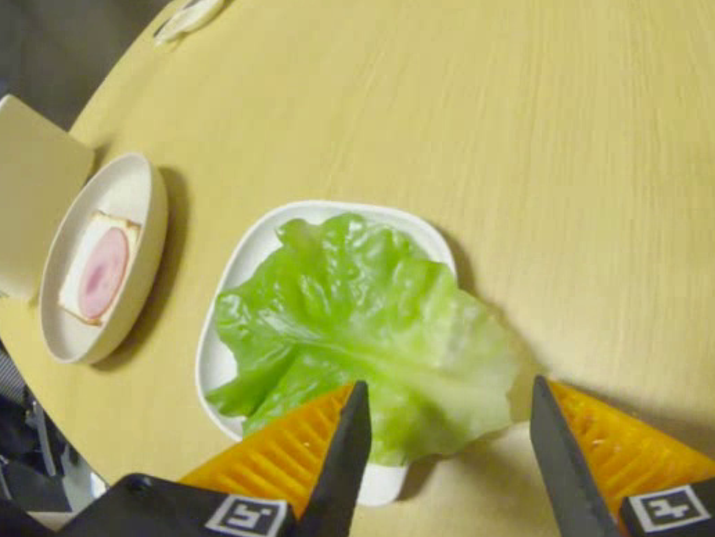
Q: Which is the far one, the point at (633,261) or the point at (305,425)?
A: The point at (633,261)
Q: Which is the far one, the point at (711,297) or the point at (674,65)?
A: The point at (674,65)
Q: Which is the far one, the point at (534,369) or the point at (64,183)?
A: The point at (64,183)
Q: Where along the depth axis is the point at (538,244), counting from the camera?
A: 190 millimeters
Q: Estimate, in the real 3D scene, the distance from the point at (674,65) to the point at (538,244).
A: 144 millimeters
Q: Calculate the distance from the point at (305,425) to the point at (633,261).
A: 146 millimeters
